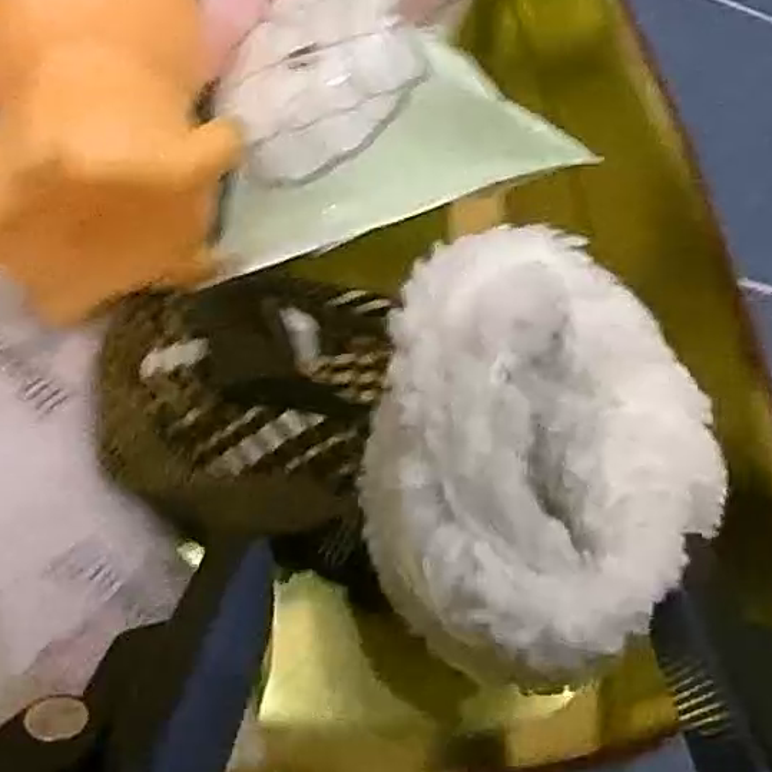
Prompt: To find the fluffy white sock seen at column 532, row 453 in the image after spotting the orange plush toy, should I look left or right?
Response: right

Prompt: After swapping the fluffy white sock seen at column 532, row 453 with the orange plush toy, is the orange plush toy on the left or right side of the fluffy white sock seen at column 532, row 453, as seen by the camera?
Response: right

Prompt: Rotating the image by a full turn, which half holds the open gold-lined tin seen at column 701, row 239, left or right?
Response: right

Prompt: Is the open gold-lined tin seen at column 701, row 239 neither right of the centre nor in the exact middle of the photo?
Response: no

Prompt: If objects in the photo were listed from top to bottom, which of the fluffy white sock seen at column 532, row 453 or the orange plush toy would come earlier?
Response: the orange plush toy

